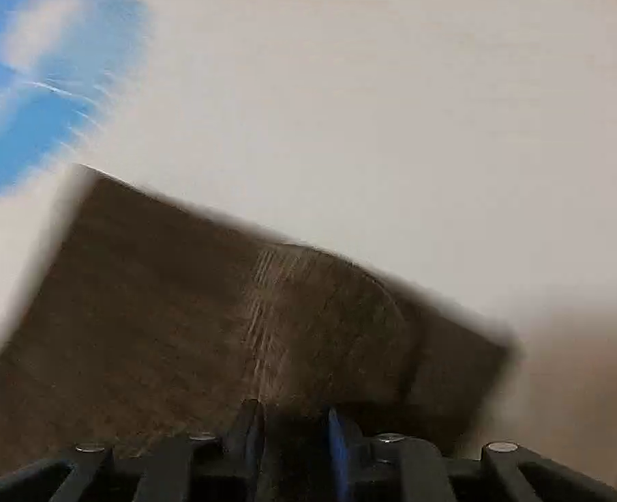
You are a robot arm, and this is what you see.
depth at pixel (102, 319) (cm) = 25.2
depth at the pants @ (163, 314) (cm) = 24.4
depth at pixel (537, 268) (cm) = 20.8
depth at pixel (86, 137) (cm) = 35.1
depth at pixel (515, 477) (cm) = 7.6
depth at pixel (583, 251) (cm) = 20.5
